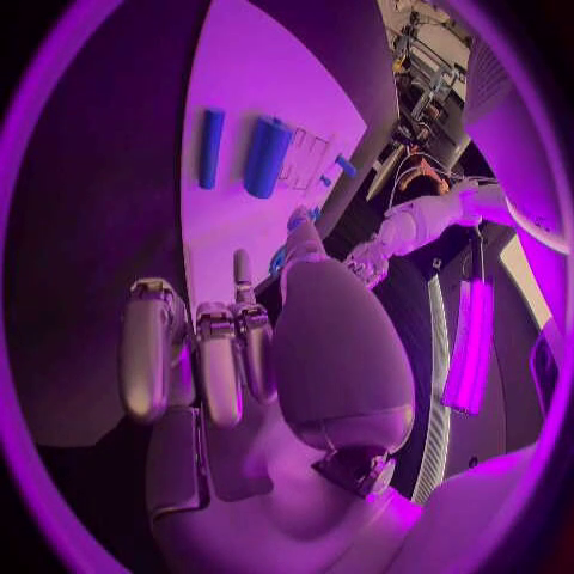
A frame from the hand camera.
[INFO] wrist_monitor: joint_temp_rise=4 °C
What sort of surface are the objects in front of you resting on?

A pale tabletop under purple light

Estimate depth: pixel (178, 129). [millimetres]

Approx. 77 millimetres.

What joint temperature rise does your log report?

The log reports a joint temperature rise of 4 °C.

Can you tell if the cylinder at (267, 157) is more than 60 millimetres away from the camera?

Yes.

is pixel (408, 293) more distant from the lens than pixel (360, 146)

Yes.

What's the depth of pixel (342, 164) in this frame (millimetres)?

Approx. 260 millimetres.

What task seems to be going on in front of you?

I seem to be reaching toward some blue objects on a table, perhaps to handle or sort them.

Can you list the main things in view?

Robot hand, robot arm, blue cylinders, table, cables

